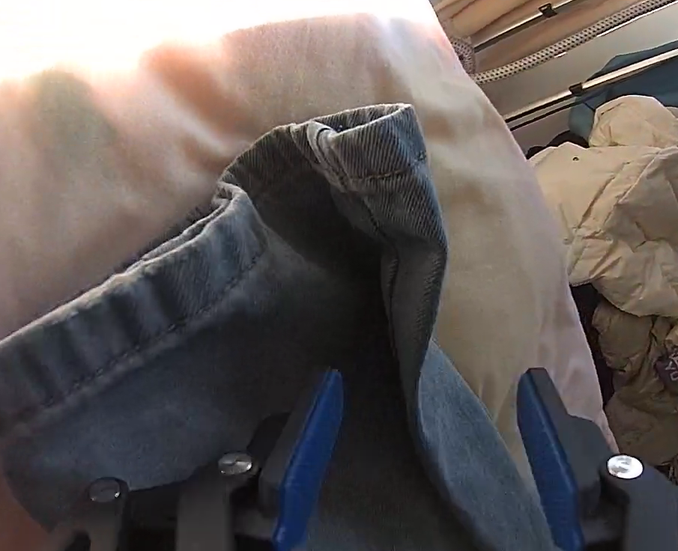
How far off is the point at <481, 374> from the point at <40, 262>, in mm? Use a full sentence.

A straight line from the point at <40, 262> to the point at <481, 374> would be 207 mm long.

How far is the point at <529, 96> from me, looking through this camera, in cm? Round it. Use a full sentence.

From the viewpoint of this photo, the point at <529, 96> is 100 cm away.

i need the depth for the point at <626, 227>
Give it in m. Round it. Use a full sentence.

Relative to the camera, the point at <626, 227> sits at a depth of 0.71 m.

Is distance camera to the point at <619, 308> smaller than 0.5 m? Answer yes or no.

no

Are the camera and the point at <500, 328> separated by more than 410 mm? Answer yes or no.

no

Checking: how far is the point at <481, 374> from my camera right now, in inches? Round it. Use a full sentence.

The estimated depth of the point at <481, 374> from the camera is 9 in.

